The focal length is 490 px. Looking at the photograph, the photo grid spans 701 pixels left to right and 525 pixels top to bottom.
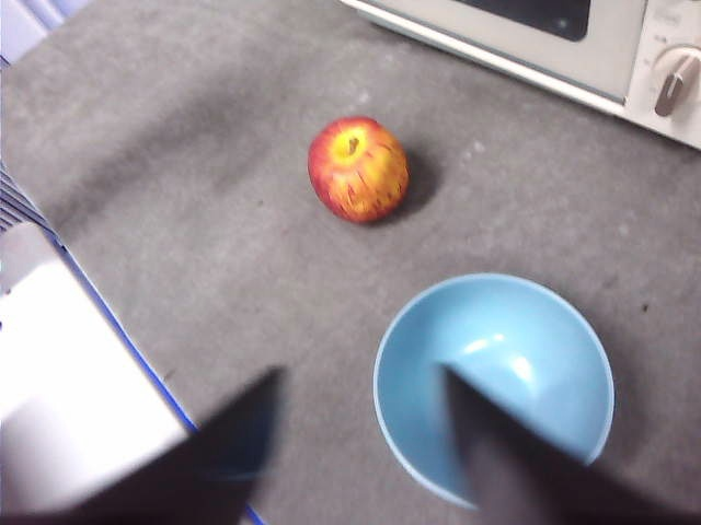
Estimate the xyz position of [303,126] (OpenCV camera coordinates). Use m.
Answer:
(-0.051, -0.126, 0.459)

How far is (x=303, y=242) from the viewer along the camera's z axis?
1.305 ft

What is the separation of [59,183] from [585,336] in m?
0.518

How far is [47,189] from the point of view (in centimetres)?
51.9

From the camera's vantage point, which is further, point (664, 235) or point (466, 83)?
point (466, 83)

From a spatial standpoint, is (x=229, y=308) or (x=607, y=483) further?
(x=229, y=308)

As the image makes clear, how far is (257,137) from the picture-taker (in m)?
0.469

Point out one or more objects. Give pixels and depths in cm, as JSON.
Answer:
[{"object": "apple", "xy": [358, 168], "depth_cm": 34.3}, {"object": "blue strip", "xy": [133, 350], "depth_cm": 39.3}, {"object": "bowl", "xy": [493, 383], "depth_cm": 30.7}]

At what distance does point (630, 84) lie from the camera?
0.315 metres

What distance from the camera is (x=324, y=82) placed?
479mm

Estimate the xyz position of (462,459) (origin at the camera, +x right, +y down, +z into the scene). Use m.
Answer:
(0.021, 0.040, 0.098)

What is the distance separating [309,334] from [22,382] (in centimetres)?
24.9

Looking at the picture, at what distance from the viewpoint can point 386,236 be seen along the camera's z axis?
1.245ft

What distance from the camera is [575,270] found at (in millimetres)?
328

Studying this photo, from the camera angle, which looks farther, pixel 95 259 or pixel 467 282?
pixel 95 259

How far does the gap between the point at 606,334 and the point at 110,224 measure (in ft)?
1.401

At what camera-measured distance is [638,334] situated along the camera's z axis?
0.982 feet

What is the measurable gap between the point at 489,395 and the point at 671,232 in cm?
16.0
